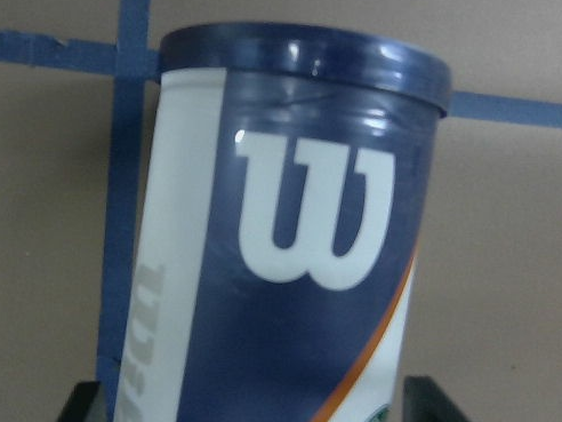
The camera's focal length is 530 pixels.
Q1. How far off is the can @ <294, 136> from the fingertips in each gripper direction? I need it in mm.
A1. right: 5 millimetres / up: 77 millimetres / back: 45 millimetres

